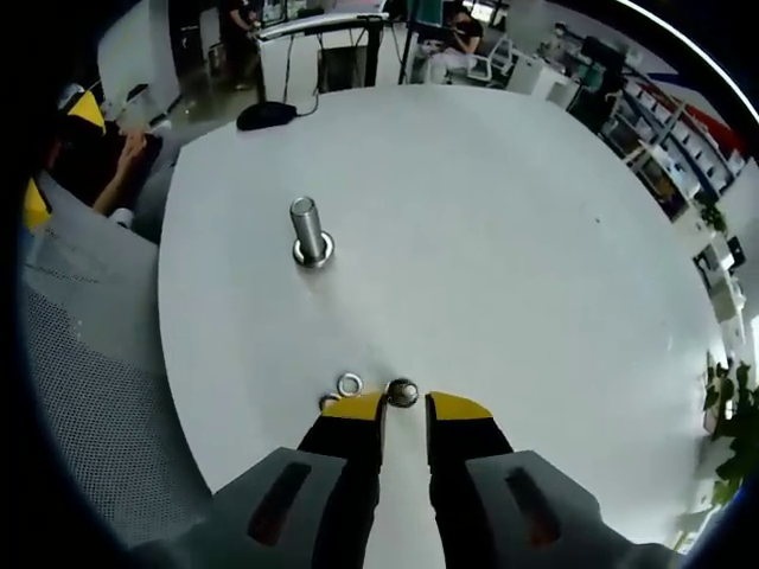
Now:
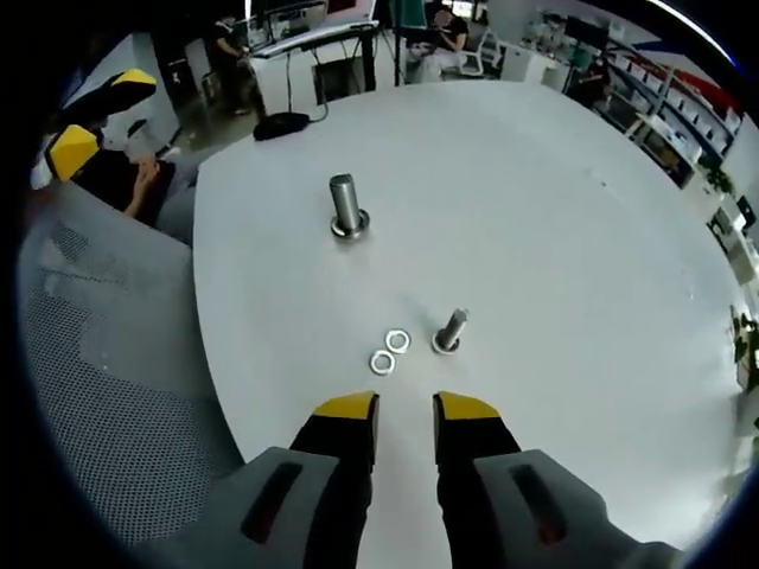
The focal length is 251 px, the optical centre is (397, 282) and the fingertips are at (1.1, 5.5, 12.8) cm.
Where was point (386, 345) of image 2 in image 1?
[339, 389]
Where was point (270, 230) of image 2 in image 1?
[235, 241]
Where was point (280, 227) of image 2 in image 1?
[245, 239]
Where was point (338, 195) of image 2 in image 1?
[299, 223]
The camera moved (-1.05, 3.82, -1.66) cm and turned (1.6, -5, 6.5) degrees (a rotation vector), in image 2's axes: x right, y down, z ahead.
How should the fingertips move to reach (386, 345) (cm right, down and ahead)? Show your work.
Same point in image 1: (339, 389)
Lens distortion: too large to triangulate
Estimated depth ≈ 18.3 cm
Right of the camera = (x − centre x) × depth ÷ focal length = (386 − 397) × 18.3 ÷ 251 = -0.8 cm
Down from the camera = (y − centre y) × depth ÷ focal length = (345 − 282) × 18.3 ÷ 251 = 4.6 cm
From the fingertips = (right, down, depth) − fingertips = (-0.8, 4.6, 18.3) − (1.1, 5.5, 12.8) = (-1.9, -0.9, 5.5) cm
Between the fingers? no
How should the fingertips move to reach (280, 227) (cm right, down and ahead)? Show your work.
Same point in image 1: (245, 239)
Lens distortion: too large to triangulate
Estimated depth ≈ 24.5 cm
Right of the camera ≈ -12.6 cm
Down from the camera ≈ -6.0 cm
From the fingertips = (right, down, depth) − fingertips = (-12.6, -6.0, 24.5) − (1.1, 5.5, 12.8) = (-13.7, -11.5, 11.7) cm
Between the fingers? no
